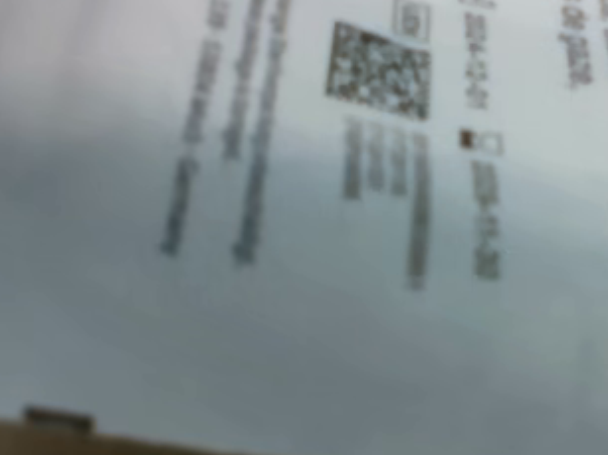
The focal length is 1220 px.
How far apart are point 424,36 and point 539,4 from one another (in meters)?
0.011

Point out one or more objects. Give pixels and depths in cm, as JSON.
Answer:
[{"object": "cotton packet", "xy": [434, 179], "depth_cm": 8.8}]

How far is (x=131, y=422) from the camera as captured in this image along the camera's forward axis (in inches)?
3.09

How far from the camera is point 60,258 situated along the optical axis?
0.273 ft

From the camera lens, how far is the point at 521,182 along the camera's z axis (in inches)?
3.46

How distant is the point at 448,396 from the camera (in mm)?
79

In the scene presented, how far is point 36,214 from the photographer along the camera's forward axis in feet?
0.278

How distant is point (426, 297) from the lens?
0.270 ft

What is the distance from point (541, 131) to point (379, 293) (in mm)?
20

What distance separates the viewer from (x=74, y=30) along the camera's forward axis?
0.305 feet

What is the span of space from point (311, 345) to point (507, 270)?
0.048ft

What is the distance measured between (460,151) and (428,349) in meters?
0.017

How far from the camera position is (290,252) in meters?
0.084

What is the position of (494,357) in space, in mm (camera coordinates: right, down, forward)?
(13, 9, 81)

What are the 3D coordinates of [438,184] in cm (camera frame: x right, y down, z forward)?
(1.0, -0.3, 8.7)
